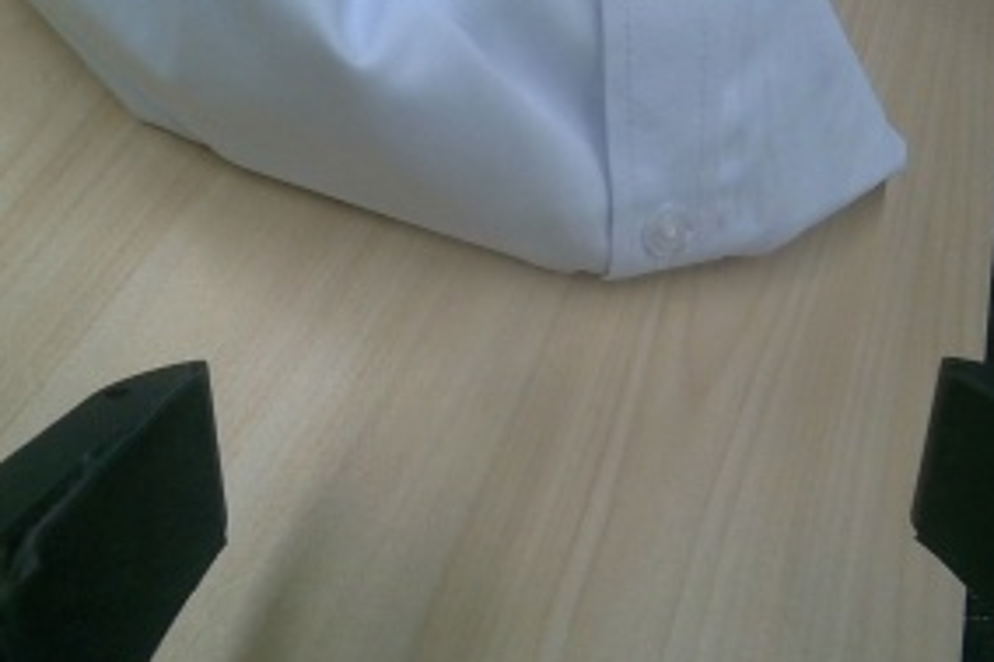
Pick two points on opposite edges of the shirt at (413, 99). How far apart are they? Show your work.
True span ≈ 17.2 cm
Edge pixels: (120, 99), (876, 99)
Span in the image = 876 − 120 = 756 px
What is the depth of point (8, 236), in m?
0.151
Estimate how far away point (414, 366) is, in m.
0.159
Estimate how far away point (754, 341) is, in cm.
18.3
